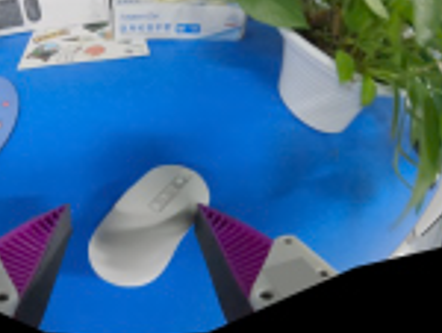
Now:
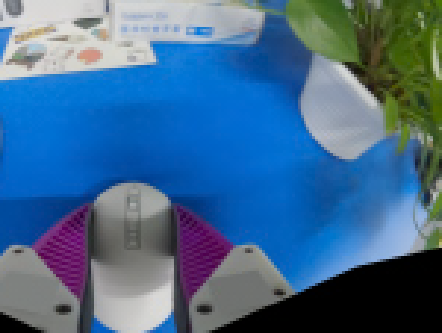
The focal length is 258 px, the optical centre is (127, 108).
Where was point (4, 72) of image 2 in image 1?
[24, 64]
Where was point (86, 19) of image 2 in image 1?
[95, 24]
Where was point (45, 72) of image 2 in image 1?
[58, 63]
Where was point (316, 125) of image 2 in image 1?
[294, 101]
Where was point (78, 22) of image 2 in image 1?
[87, 26]
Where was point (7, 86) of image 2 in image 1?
[26, 74]
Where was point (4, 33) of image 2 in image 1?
[25, 36]
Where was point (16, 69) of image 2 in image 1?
[34, 61]
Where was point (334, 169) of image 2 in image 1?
[313, 140]
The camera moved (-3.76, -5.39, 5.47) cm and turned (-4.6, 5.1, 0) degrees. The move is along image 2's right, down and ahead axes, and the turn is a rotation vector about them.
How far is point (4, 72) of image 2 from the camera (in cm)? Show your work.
Match in image 1: (24, 64)
Lens distortion: too large to triangulate
Depth by eye ≈ 31.0 cm
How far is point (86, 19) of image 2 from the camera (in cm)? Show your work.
Match in image 1: (95, 24)
Lens distortion: too large to triangulate
Depth by eye ≈ 39.3 cm
